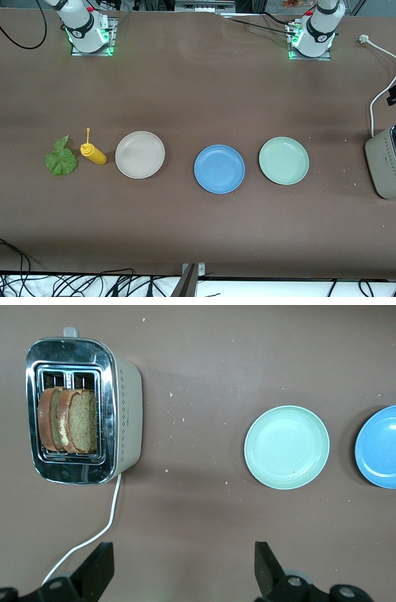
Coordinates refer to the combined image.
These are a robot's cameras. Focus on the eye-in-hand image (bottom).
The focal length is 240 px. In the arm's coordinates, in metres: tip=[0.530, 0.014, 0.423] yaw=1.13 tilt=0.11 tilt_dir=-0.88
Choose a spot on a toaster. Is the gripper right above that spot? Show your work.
Toaster: pixel (127, 410)
Going straight down, the gripper lands at: (204, 448)
Offset right in the picture ~ -0.139 m
Offset up in the picture ~ 0.095 m
Picture right, in the arm's axes = (cos(yaw), sin(yaw)) = (cos(1.13), sin(1.13)) = (0.427, 0.904)
Picture up, in the arm's axes = (-sin(yaw), cos(yaw)) = (-0.904, 0.427)
Move = offset right * picture right + offset up * picture up = -0.139 * (0.427, 0.904) + 0.095 * (-0.904, 0.427) = (-0.145, -0.085) m
New position = tip + move = (0.530, 0.014) + (-0.145, -0.085) = (0.385, -0.071) m
Length of the move = sqrt((-0.145)**2 + (-0.085)**2) = 0.168 m
Lined up (within 0.02 m)? 0.168 >= 0.02, so no
